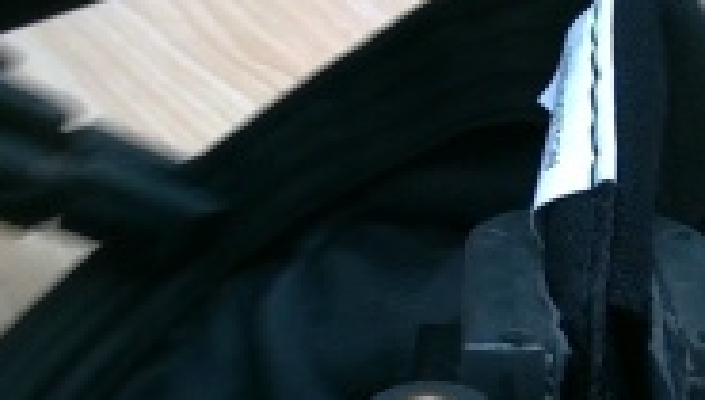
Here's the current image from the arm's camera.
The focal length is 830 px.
Q: Now find how far the spot at pixel (55, 222) is from the spot at pixel (569, 226). (Unit: cm) Roughly is fine. Just the number.
A: 17
Q: Camera-to-spot at pixel (100, 283) range? (Unit: cm) Roughly is fine. Just the number.
A: 24
Q: Give me the range from the camera to the spot at pixel (81, 43). (Unit: cm) Roughly is fine. Just the number.
A: 42
Q: Judging by depth only, is the spot at pixel (161, 89) nearer to the viewer than the spot at pixel (569, 226)?
A: no
Q: Say the depth of the spot at pixel (268, 344). (Unit: cm) Roughly is fine. Just the number.
A: 22
Q: How far from the camera would you say the spot at pixel (55, 222) is? (Unit: cm) Roughly is fine. Just the number.
A: 23
Q: So is the spot at pixel (116, 123) further from the camera than 60 centimetres, would you say?
A: no
Q: Distance from the spot at pixel (100, 283) to the spot at pixel (161, 89)? (Unit: cm) Roughly is fine. Just the number.
A: 16
